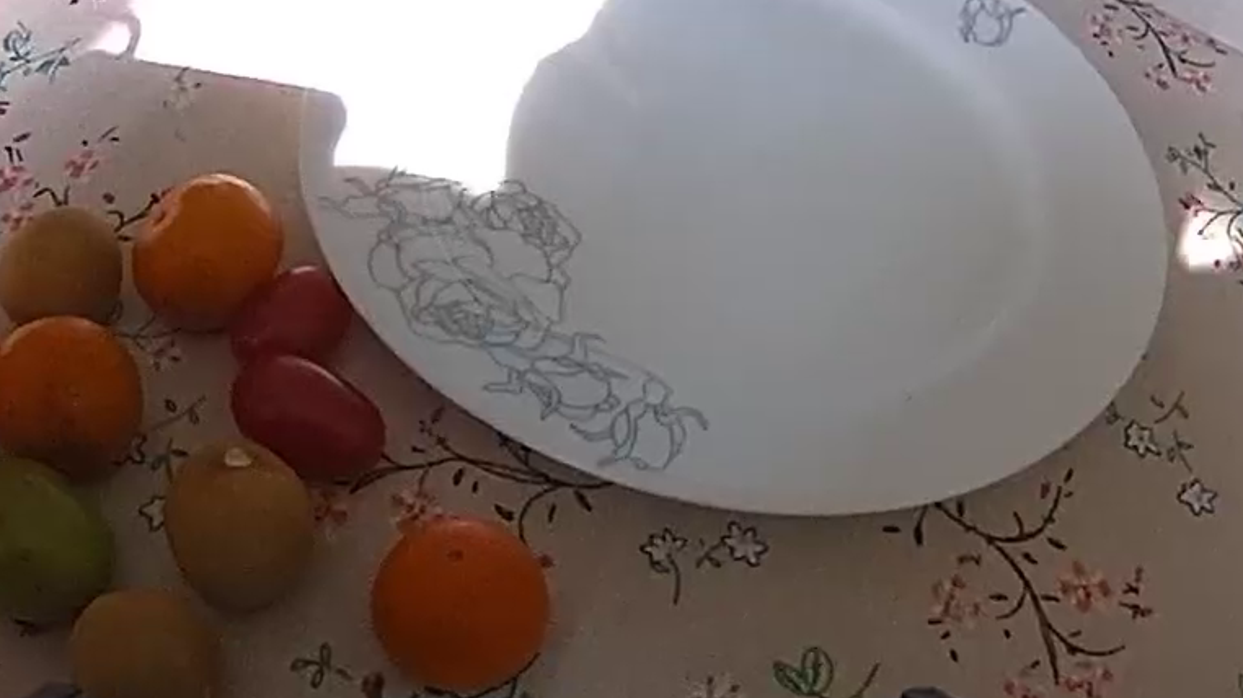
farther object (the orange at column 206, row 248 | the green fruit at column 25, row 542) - The orange.
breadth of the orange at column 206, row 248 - 3.3 centimetres.
